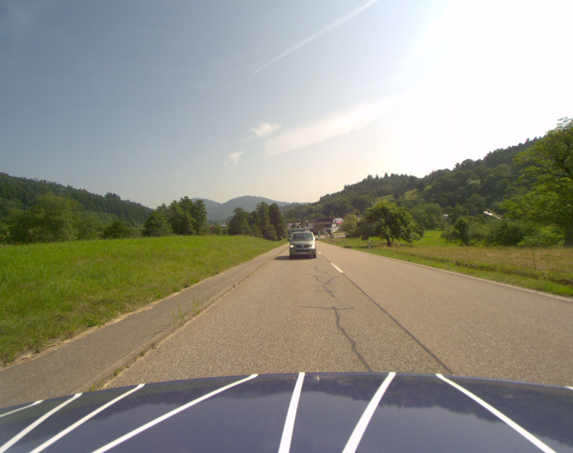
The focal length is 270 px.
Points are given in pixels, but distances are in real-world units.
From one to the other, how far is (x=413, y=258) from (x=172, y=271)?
1331cm

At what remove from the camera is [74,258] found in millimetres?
9309

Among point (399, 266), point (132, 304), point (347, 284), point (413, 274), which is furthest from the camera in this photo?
point (399, 266)

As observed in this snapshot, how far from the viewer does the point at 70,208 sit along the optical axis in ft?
262

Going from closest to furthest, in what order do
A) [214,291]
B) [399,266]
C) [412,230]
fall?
[214,291] → [399,266] → [412,230]

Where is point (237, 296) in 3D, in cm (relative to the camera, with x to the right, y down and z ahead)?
(-139, 204, 774)

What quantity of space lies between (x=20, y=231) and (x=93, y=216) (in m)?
38.2

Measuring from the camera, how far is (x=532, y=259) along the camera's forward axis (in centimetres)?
1055

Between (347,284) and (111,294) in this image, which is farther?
(347,284)

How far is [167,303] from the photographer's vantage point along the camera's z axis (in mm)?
7073

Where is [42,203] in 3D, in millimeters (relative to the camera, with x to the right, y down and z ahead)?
(-67478, -6259, 79375)

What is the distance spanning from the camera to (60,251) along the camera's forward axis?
1031 centimetres

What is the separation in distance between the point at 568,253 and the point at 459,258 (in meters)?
4.68

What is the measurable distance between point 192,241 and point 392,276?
14.1m

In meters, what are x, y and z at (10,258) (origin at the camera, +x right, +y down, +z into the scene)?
(-8.20, 0.98, 8.49)

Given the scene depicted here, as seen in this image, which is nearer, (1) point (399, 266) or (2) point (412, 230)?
(1) point (399, 266)

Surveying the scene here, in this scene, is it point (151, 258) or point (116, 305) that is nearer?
point (116, 305)

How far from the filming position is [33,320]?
189 inches

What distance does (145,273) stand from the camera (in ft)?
29.4

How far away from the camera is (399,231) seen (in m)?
31.5

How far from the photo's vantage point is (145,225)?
79421 mm

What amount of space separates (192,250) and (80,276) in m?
8.53

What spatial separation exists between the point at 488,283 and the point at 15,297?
467 inches
